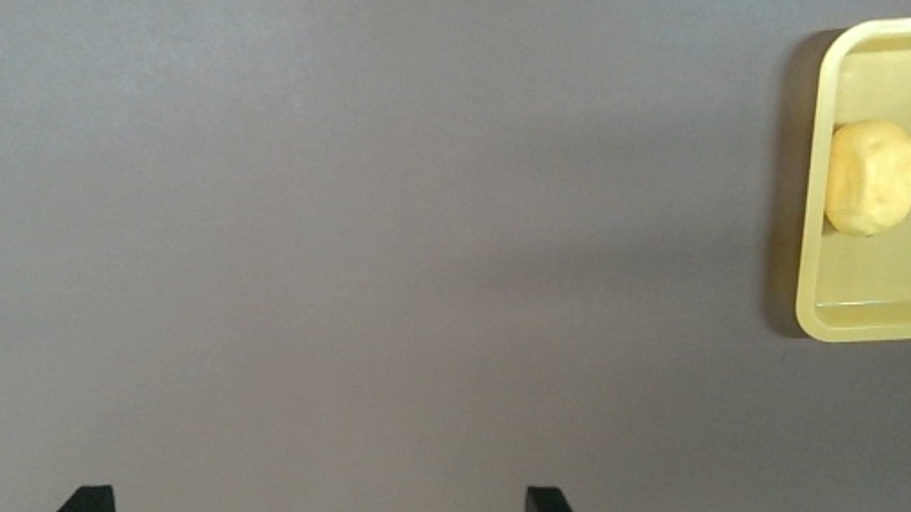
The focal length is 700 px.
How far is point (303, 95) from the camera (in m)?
0.579
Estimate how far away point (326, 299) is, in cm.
62.4
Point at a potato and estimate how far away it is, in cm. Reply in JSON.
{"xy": [872, 176], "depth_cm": 53.4}
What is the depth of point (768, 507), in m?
0.648
